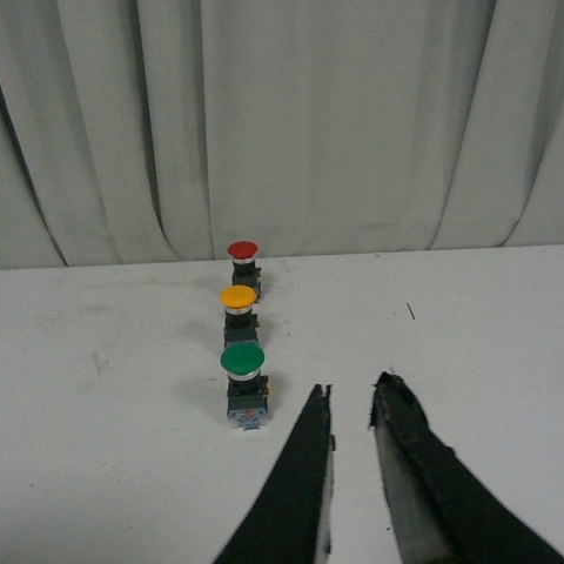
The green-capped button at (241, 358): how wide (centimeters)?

3.7 centimeters or so.

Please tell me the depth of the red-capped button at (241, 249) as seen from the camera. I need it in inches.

It's roughly 23.1 inches from the lens.

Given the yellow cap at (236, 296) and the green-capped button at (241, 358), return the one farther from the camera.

Looks like the yellow cap.

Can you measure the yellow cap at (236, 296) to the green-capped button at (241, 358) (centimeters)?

10.2 centimeters

